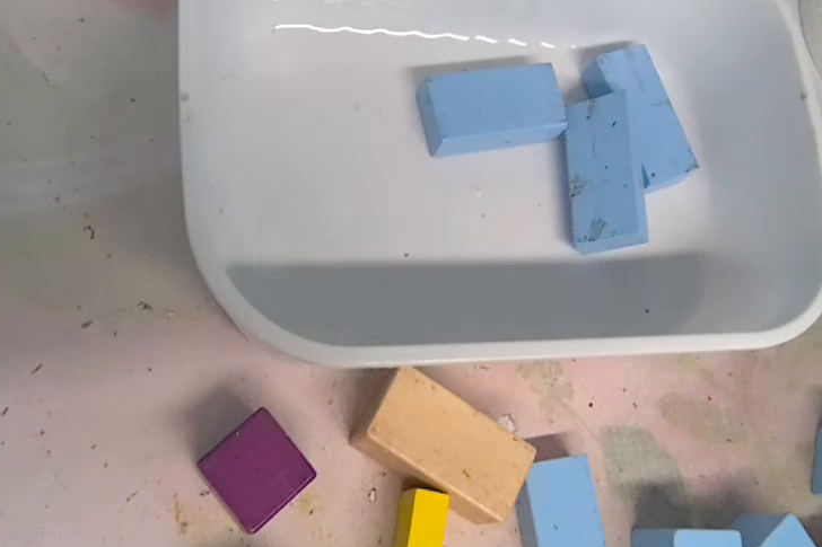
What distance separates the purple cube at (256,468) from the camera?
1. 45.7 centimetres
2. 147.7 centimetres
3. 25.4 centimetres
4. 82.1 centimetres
3
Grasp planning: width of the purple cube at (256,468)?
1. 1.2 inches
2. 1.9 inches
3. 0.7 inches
1
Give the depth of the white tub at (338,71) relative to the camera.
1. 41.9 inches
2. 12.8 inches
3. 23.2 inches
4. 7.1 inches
2
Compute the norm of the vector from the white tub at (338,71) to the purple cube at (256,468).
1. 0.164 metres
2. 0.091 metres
1
